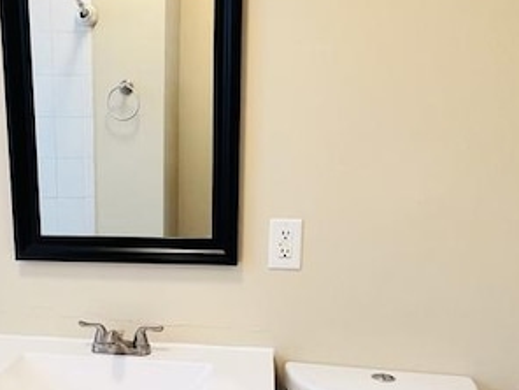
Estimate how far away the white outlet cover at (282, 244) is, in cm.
149.0
